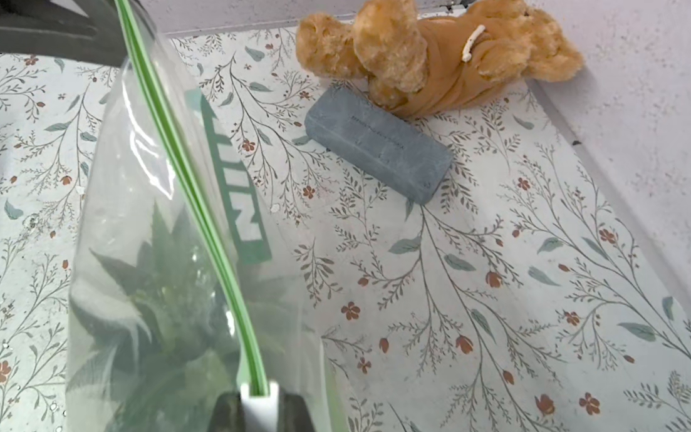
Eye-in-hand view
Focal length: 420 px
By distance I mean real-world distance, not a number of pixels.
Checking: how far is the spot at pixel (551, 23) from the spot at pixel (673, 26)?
10.6 cm.
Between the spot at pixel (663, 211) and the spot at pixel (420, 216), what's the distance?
27.3 cm.
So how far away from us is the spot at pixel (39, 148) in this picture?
42.0 cm.
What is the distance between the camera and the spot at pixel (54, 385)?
32.6 cm.
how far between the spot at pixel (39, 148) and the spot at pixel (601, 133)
68.3 cm.
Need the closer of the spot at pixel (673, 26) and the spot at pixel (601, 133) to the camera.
The spot at pixel (673, 26).
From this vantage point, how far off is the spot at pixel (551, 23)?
53.1 cm.
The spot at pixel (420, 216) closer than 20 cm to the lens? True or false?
False.
